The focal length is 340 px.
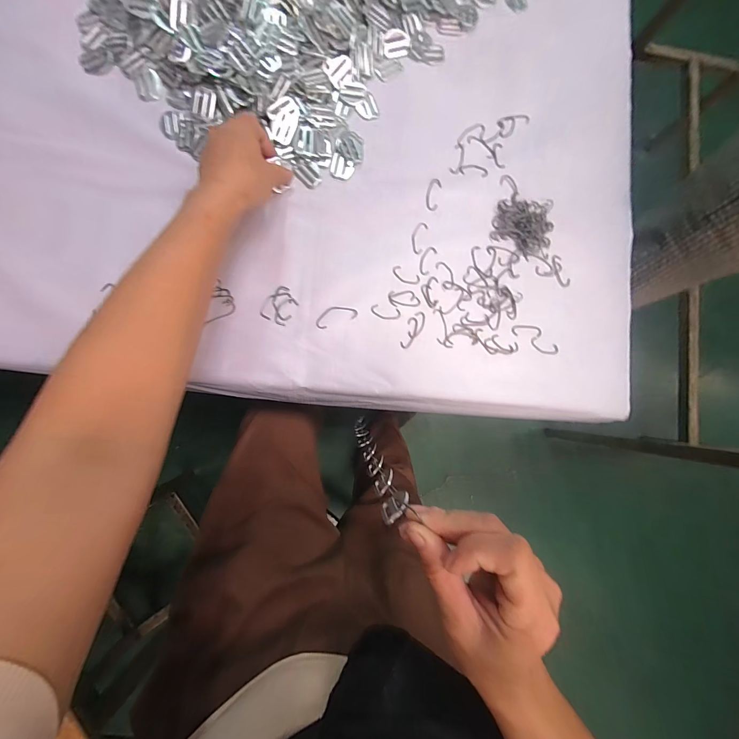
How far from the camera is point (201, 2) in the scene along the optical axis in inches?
14.09

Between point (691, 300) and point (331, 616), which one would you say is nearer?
point (331, 616)

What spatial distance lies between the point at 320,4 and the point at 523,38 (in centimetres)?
25.9

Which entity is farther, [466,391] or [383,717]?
[466,391]

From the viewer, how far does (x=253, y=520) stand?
41.0cm

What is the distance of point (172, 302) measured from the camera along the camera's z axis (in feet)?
0.781

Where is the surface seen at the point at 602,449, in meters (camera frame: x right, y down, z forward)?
(0.867, 0.297, 1.259)

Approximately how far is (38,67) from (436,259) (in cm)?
46.8

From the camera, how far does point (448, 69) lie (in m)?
0.419

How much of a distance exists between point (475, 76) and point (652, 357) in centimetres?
110.9

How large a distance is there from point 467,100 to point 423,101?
0.187 feet

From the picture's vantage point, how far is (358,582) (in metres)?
0.430

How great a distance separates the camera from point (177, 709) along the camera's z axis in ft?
1.062

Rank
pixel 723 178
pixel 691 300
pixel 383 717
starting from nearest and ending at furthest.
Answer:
pixel 383 717 → pixel 723 178 → pixel 691 300

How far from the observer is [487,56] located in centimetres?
42.5

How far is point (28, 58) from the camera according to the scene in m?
0.355

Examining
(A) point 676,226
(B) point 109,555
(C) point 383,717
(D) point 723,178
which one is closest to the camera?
(B) point 109,555

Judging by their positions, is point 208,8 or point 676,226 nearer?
point 208,8

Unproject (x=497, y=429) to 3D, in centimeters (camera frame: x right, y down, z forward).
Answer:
(44.4, 20.7, 117.4)

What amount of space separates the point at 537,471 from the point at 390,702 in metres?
1.132

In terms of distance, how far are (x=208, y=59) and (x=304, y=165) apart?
0.137 m

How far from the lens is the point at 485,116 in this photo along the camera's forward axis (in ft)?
1.362

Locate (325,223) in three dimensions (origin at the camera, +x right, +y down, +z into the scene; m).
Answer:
(-0.050, -0.164, 0.381)
